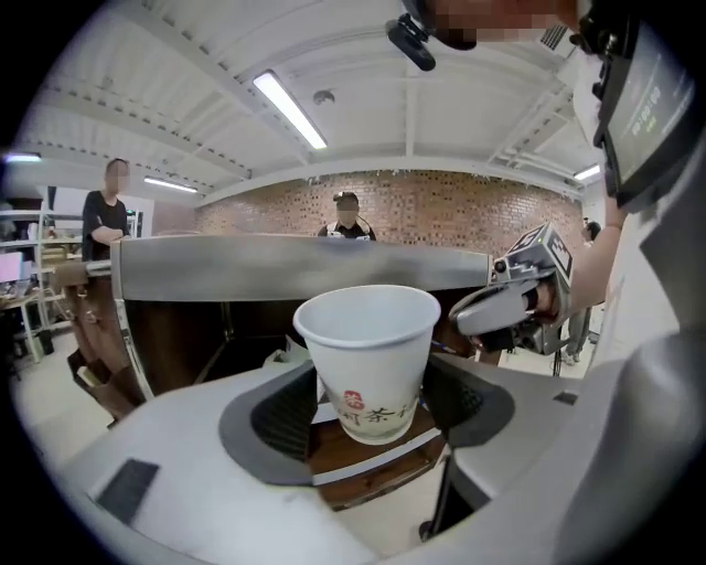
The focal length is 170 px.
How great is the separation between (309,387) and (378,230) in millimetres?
2445

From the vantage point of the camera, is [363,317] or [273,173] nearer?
[363,317]

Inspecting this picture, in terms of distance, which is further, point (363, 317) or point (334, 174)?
point (334, 174)

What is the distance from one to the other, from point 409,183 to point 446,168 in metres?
0.62

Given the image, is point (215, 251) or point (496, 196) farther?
point (496, 196)

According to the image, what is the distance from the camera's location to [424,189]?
2.20m

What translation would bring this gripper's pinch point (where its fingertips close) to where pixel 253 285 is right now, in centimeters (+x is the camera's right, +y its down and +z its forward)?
(-14.1, -4.4, 7.4)

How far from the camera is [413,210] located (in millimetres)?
2263

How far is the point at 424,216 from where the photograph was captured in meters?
2.24

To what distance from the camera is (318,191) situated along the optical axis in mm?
2550

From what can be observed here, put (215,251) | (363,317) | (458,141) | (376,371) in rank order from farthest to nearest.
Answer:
(458,141), (215,251), (363,317), (376,371)

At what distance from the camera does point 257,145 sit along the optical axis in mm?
2055

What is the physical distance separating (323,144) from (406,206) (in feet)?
4.61

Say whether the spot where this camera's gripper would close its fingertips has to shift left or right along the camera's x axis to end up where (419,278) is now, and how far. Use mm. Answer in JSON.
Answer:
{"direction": "right", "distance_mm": 94}

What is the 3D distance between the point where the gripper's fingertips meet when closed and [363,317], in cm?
2.7

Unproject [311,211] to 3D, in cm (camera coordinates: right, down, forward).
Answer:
(-82.5, -109.7, 259.6)

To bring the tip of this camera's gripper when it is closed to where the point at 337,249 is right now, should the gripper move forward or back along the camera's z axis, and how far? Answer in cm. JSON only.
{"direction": "forward", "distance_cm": 11.3}

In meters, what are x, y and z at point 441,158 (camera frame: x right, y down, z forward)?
(1.215, -1.808, 2.073)

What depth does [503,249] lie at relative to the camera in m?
2.01

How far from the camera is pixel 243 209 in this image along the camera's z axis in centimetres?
289.5

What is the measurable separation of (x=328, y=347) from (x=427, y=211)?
2.55m

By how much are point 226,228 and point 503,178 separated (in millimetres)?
5324

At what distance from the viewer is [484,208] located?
2024mm

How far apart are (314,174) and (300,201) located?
1.686 feet

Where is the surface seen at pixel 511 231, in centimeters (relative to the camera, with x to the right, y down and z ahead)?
(223.6, -69.2, 195.3)

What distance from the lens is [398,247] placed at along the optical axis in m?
0.26

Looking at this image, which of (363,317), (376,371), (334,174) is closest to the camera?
(376,371)
